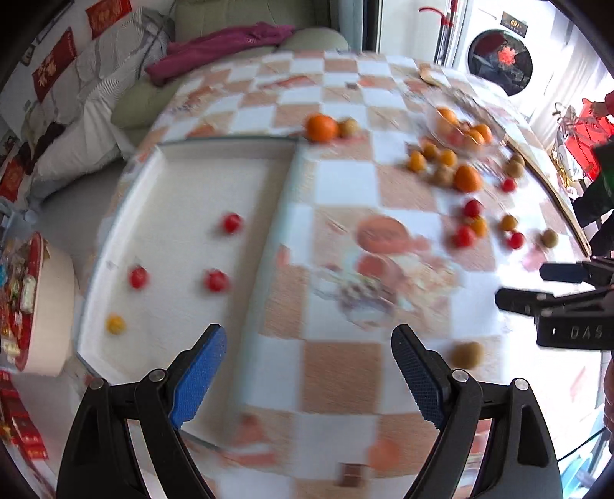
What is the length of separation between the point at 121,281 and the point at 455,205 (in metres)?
0.388

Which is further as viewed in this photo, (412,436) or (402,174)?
(402,174)

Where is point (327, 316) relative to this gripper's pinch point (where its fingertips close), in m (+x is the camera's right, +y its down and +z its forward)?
(0.016, 0.010, 0.060)

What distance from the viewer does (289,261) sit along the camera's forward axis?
0.210 meters

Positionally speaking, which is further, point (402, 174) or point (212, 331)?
point (402, 174)

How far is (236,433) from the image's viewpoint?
157mm

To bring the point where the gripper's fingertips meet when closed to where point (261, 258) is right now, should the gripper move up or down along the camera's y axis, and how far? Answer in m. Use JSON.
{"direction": "up", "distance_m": 0.038}

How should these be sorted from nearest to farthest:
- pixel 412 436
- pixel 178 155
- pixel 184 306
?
pixel 412 436, pixel 184 306, pixel 178 155

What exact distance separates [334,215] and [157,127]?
385 millimetres

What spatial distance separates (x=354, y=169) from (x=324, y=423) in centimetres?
24.9

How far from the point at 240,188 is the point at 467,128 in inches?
12.04

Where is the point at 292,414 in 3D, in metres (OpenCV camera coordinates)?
(-0.013, 0.123, 0.163)

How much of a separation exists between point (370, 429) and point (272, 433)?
8.0 cm

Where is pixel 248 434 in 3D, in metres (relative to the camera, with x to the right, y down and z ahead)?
(-0.051, 0.146, 0.157)

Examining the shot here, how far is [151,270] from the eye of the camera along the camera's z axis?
212 millimetres

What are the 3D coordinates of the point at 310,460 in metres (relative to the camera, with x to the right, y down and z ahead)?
(0.001, 0.165, 0.146)

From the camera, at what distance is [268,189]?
0.236 m

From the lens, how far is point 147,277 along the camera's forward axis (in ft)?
0.682

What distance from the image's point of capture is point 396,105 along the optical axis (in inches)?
11.27

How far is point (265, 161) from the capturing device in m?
0.253

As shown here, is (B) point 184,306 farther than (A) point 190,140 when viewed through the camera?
No

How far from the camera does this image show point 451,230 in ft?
0.687

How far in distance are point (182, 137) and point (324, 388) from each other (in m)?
0.382

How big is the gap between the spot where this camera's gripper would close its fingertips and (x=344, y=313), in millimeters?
67

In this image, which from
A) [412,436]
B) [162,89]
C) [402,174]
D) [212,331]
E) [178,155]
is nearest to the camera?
[212,331]

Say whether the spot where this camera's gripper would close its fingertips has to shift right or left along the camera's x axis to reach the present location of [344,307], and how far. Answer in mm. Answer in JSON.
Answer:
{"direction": "right", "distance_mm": 30}

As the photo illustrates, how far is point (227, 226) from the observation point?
205mm
